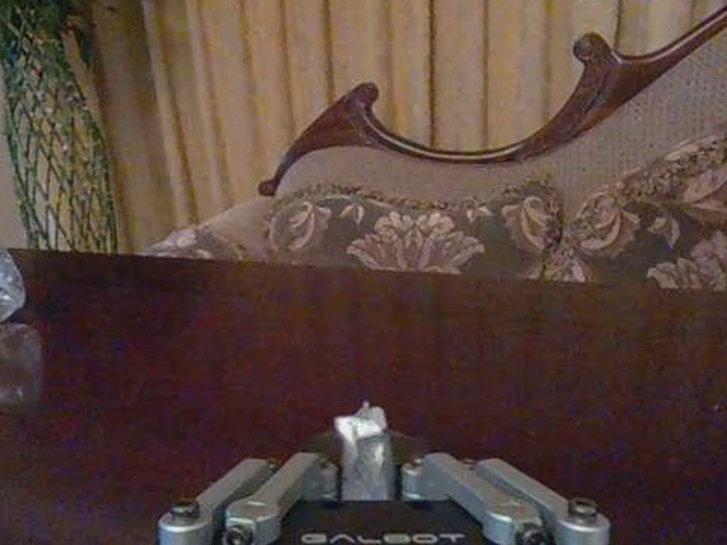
Which of the two, the tabletop located at column 158, row 398 or the spot at pixel column 211, row 11, is further from the camera?
The spot at pixel column 211, row 11, by depth.
Depth-wise, how much farther is the spot at pixel column 131, row 120 than the spot at pixel column 679, row 368, in meters?
2.17 m, approximately.
Depth estimate for the spot at pixel column 164, row 152, please. Report lengths in meters.
The depth is 2.47 m.
Can you measure the tabletop located at column 158, row 398 to the spot at pixel column 211, row 11, in meters?
Somewhere around 2.23 m.
What's the distance from my viewpoint to the spot at pixel column 269, row 237, in meters?
Roughly 1.52 m.
I'm checking: the spot at pixel column 35, row 69 further than 0.9 m from the camera?
Yes.
Tell me how far it is between the spot at pixel column 164, row 152 and the spot at pixel column 131, row 120. Report lengths in meters.
Approximately 0.20 m.
Measure how far the spot at pixel column 35, row 69 and the spot at pixel column 679, row 368 are from each other. Report lengths in meters.
About 1.97 m.
